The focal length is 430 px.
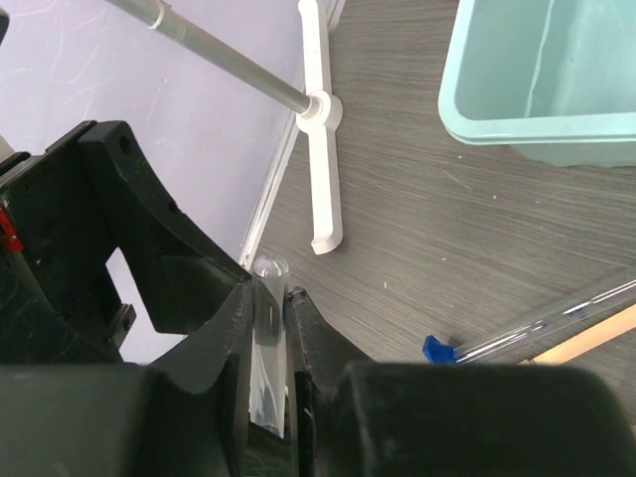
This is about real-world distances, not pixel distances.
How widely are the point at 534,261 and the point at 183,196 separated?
1.471ft

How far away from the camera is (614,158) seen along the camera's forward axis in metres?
0.30

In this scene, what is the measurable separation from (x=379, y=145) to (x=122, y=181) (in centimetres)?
39.0

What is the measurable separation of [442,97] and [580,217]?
0.531 feet

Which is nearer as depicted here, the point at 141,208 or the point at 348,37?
the point at 141,208

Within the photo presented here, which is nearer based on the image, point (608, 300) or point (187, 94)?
point (608, 300)

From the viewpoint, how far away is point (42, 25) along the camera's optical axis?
0.42 metres

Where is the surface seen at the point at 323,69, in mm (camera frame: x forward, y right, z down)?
(568, 6, -222)

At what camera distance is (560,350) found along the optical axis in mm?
346

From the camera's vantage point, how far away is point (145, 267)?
17.5 centimetres

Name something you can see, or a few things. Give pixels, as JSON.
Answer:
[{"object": "clear tube", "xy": [269, 328]}]

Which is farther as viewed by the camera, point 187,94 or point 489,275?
point 187,94

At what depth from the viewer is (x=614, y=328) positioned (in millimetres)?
326

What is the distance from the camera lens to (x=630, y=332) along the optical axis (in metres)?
0.33

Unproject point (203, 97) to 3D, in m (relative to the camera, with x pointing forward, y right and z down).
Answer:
(0.577, -0.158, -0.193)

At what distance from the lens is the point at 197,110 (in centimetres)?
57.9

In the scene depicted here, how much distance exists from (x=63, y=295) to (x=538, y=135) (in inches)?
9.84

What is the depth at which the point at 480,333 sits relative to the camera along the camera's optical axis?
0.39 meters
